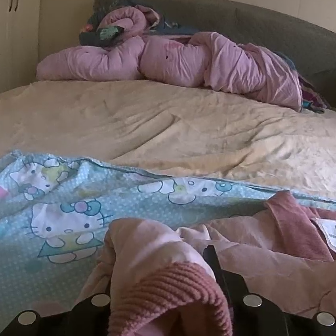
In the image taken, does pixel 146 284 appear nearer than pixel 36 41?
Yes

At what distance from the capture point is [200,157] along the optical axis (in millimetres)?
466

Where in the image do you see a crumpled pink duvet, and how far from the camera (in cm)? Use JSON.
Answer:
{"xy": [175, 59], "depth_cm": 107.3}

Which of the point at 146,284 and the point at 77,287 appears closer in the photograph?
the point at 146,284

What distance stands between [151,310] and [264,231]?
0.723ft

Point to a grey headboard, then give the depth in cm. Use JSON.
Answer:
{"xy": [255, 27], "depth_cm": 148.2}

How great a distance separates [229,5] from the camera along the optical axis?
59.21 inches

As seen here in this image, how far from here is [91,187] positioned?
346mm

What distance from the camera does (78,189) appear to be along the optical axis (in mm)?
340

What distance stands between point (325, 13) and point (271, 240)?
83.89 inches

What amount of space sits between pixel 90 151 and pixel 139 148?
0.099 m

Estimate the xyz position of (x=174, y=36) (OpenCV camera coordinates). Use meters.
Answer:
(0.028, -0.712, 1.191)

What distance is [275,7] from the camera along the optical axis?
1492 mm

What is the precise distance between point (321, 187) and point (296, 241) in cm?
27.3

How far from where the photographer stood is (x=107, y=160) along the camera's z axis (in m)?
0.444

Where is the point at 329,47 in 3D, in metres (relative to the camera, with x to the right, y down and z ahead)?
(1.184, -0.951, 1.378)

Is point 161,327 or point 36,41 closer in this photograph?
point 161,327

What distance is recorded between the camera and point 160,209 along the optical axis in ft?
1.012

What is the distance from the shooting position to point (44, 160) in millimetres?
385

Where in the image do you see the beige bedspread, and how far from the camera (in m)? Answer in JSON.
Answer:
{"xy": [175, 126], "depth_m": 0.620}
